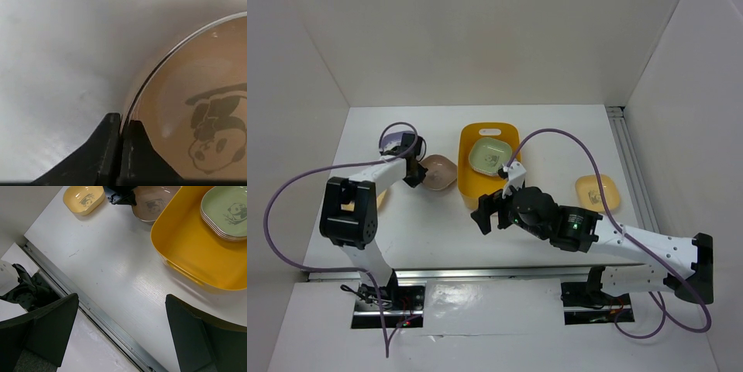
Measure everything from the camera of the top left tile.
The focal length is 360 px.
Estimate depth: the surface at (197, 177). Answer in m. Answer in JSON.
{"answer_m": 0.188}
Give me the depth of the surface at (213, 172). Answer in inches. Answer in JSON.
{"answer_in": 7.5}
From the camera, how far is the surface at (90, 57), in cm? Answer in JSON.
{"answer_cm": 16.4}
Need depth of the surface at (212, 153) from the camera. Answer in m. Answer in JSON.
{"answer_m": 0.185}
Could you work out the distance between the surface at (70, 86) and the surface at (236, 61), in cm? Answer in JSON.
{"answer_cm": 8.0}
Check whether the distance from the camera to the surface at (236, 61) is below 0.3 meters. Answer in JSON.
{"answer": true}
